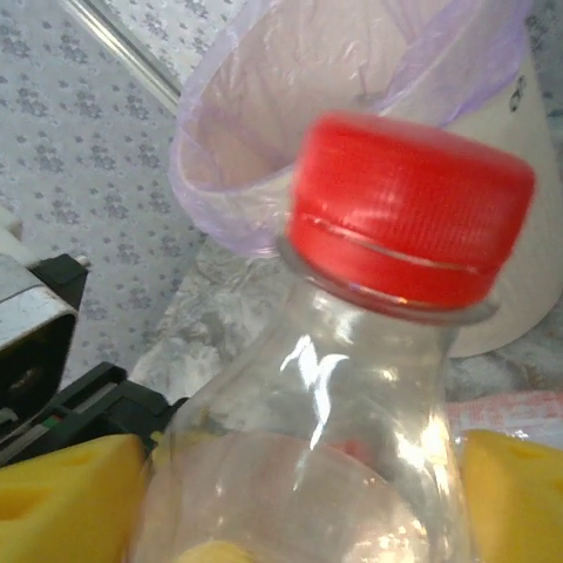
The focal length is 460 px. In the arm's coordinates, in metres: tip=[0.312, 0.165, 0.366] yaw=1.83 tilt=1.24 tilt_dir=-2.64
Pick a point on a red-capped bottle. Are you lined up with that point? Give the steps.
Red-capped bottle: pixel (311, 454)
Spot straight below the gripper: (301, 455)
Offset right in the image ≈ 0.005 m
Offset up in the image ≈ -0.003 m
Image right, in the arm's axes = (cos(yaw), sin(yaw)) = (cos(1.83), sin(1.83)) = (-0.256, 0.967)
Image up, in the arm's axes = (-sin(yaw), cos(yaw)) = (-0.967, -0.256)
Move = offset right × image right + offset up × image up = 0.005 × (-0.256, 0.967) + (-0.003) × (-0.967, -0.256) = (0.002, 0.006) m
Target = tip + move = (0.312, 0.165) + (0.002, 0.006) = (0.314, 0.171) m
Distance to move = √(0.002² + 0.006²) = 0.006 m
Lined up (within 0.02 m)? 0.006 < 0.02, so yes
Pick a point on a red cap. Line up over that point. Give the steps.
Red cap: pixel (409, 211)
Spot straight below the gripper: (301, 455)
Offset right in the image ≈ 0.040 m
Offset up in the image ≈ 0.023 m
Image right, in the arm's axes = (cos(yaw), sin(yaw)) = (cos(1.83), sin(1.83)) = (-0.256, 0.967)
Image up, in the arm's axes = (-sin(yaw), cos(yaw)) = (-0.967, -0.256)
Move = offset right × image right + offset up × image up = 0.040 × (-0.256, 0.967) + 0.023 × (-0.967, -0.256) = (-0.032, 0.033) m
Target = tip + move = (0.312, 0.165) + (-0.032, 0.033) = (0.280, 0.198) m
Distance to move = √((-0.032)² + 0.033²) = 0.046 m
Lined up already (within 0.02 m)? 0.046 ≥ 0.02, so no
